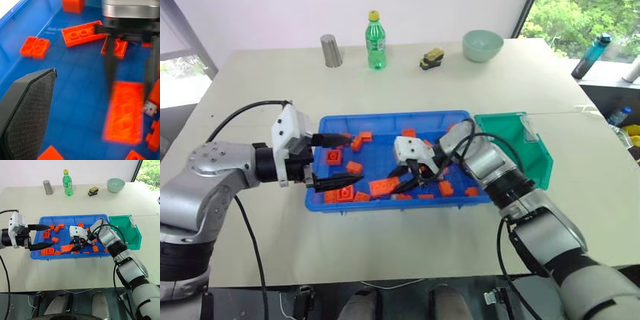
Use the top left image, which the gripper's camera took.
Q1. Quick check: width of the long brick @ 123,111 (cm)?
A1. About 3.6cm.

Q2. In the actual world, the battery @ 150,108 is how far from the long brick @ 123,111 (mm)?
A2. About 29mm.

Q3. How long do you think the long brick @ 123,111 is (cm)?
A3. About 6.7cm.

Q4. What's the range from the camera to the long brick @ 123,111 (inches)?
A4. About 8.6in.

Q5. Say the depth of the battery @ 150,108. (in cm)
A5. About 21.9cm.

